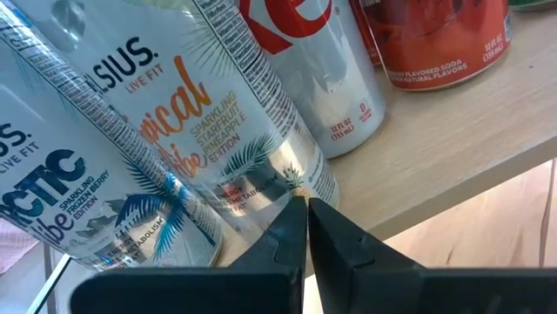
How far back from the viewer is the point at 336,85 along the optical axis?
0.434 ft

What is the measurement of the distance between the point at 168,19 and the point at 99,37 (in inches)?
0.81

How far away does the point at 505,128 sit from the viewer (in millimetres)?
119

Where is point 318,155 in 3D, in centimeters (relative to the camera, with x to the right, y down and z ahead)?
(1.7, -0.2, 12.8)

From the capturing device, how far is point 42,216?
0.334ft

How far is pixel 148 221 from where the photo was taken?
121 millimetres

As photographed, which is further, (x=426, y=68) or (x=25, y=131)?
(x=426, y=68)

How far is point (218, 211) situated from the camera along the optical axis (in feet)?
0.412

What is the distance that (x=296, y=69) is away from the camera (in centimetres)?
12.5

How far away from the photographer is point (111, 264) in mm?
120

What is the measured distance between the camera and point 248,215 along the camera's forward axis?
4.78 inches

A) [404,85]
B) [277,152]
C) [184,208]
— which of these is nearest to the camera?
[277,152]

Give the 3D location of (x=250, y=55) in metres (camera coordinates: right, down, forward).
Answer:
(-0.011, -0.037, 0.100)

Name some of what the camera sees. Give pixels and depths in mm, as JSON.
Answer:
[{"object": "shelf", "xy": [452, 148], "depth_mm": 125}]

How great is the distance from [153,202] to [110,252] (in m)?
0.026

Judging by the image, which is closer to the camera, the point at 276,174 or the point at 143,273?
the point at 143,273

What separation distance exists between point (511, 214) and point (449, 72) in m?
0.159

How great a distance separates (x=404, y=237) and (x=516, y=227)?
0.084 m
